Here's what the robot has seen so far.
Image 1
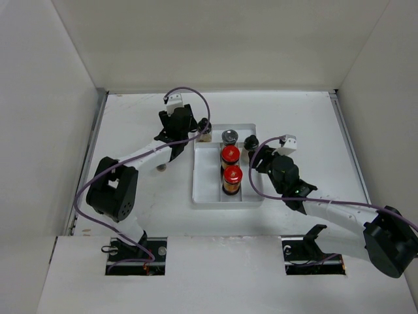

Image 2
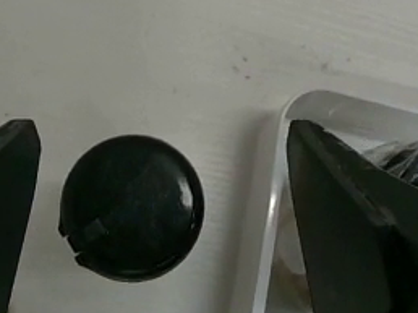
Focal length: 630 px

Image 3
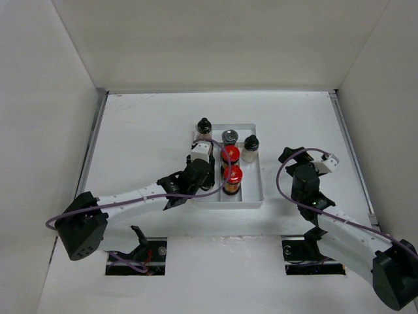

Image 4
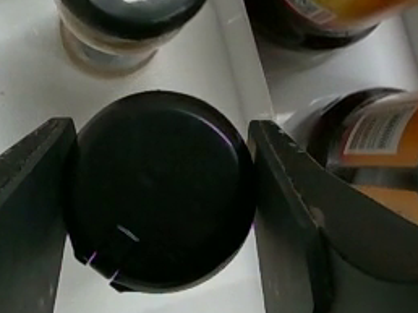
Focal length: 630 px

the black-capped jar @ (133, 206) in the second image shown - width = 41 mm
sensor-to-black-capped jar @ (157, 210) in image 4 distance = 125 mm
